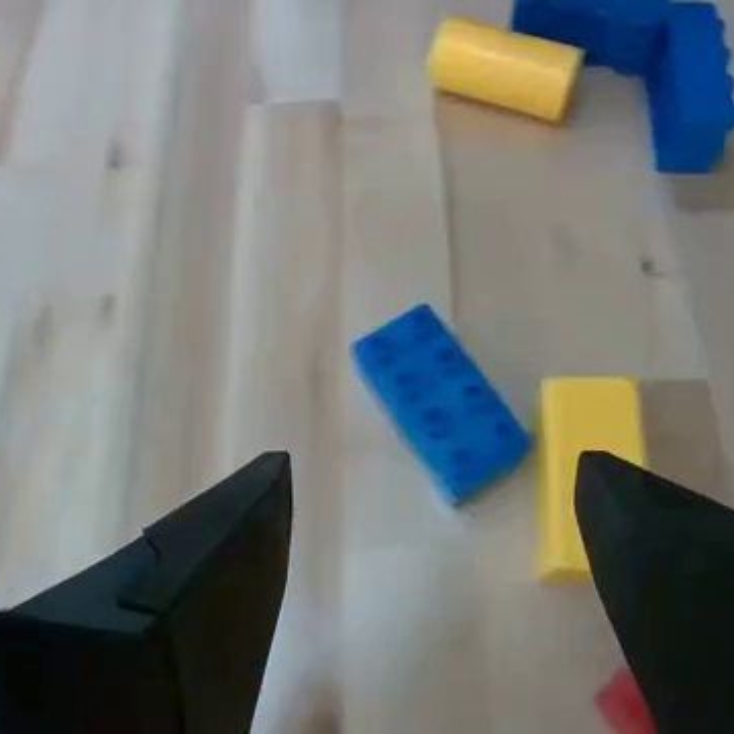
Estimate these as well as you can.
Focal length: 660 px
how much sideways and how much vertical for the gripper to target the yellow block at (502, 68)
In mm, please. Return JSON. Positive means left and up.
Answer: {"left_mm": -46, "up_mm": 82}
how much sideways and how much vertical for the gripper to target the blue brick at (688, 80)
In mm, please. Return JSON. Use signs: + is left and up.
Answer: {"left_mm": -115, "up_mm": 76}
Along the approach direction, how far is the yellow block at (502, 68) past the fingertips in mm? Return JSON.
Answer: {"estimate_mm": 213}
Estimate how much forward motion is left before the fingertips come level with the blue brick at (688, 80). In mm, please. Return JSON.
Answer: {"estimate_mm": 188}
